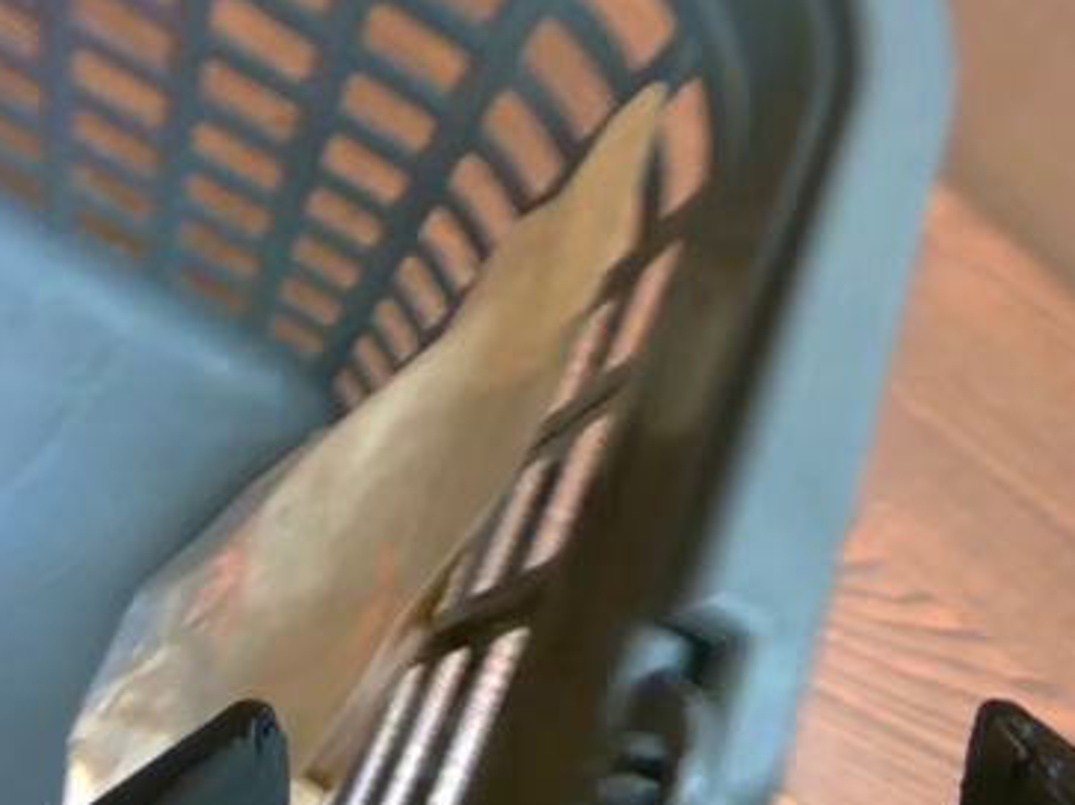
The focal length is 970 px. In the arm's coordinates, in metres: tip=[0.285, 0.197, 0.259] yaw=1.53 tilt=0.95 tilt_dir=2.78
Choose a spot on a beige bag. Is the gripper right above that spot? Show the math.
Beige bag: pixel (282, 617)
Spot straight below the gripper: (595, 755)
Offset right in the picture ~ -0.023 m
Offset up in the picture ~ 0.028 m
Picture right, in the arm's axes = (cos(yaw), sin(yaw)) = (cos(1.53), sin(1.53)) = (0.041, 0.999)
Picture up, in the arm's axes = (-sin(yaw), cos(yaw)) = (-0.999, 0.041)
Move = offset right * picture right + offset up * picture up = -0.023 * (0.041, 0.999) + 0.028 * (-0.999, 0.041) = (-0.029, -0.022) m
Goal = tip + move = (0.285, 0.197) + (-0.029, -0.022) = (0.256, 0.175) m
Distance to move = sqrt((-0.029)**2 + (-0.022)**2) = 0.036 m
Lined up (within 0.02 m)? 0.036 >= 0.02, so no
